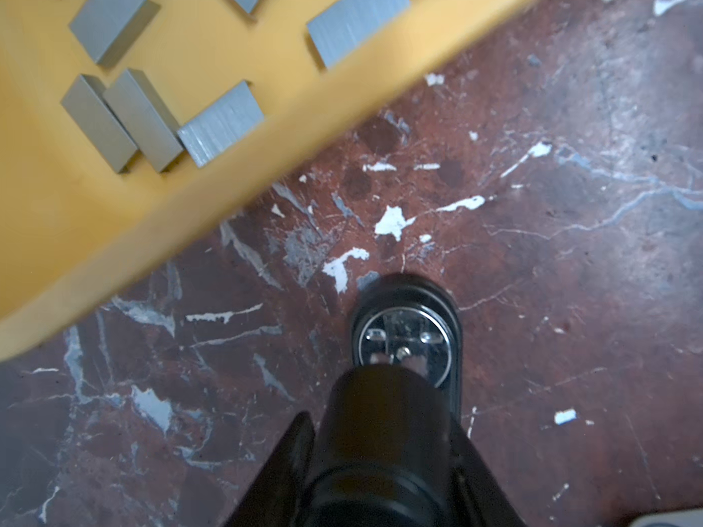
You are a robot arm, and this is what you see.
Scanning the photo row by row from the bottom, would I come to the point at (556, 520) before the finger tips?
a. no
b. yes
b
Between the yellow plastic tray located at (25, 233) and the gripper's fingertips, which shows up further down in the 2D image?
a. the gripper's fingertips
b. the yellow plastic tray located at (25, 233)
a
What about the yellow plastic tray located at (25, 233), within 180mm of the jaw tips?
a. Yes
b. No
a
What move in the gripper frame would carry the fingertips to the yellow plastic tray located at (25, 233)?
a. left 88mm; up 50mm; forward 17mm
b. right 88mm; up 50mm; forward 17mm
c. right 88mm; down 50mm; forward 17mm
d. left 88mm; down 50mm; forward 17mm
a
